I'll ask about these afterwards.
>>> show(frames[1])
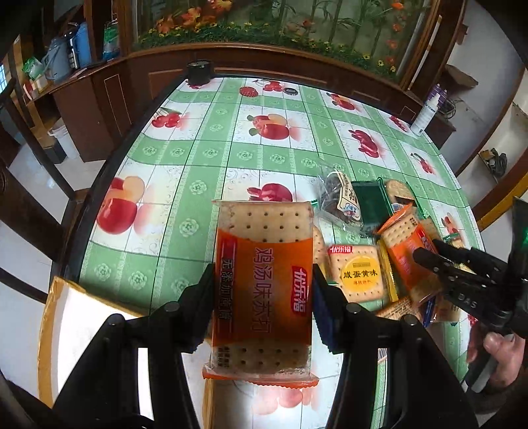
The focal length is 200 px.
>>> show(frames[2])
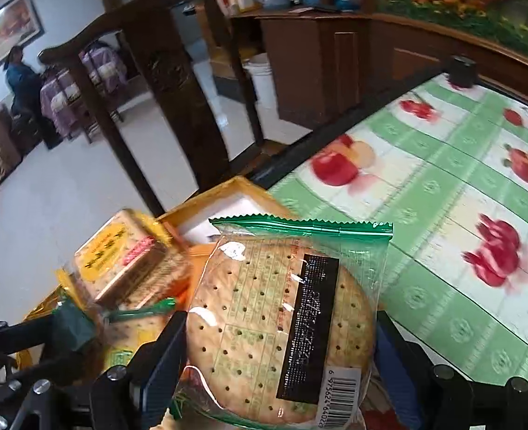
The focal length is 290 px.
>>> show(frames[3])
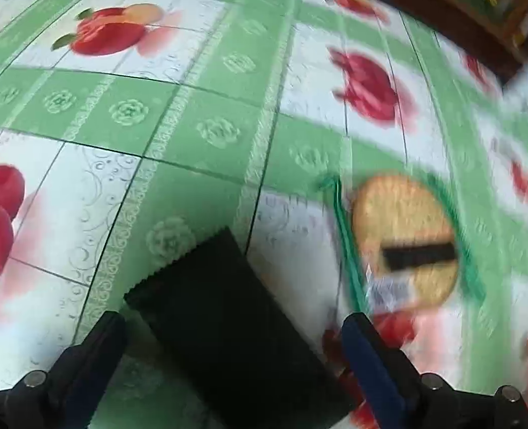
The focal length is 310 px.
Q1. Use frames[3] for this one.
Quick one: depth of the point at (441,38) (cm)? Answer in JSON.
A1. {"value_cm": 35.2}

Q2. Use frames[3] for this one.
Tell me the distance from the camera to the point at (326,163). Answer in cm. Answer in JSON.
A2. {"value_cm": 17.1}

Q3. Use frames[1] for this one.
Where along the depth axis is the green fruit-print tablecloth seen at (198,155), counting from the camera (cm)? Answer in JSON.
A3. {"value_cm": 27.7}

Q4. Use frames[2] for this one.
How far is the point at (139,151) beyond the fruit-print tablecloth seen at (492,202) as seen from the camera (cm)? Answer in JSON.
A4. {"value_cm": 172.0}

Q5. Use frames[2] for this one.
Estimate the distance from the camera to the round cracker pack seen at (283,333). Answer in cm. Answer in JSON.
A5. {"value_cm": 9.7}

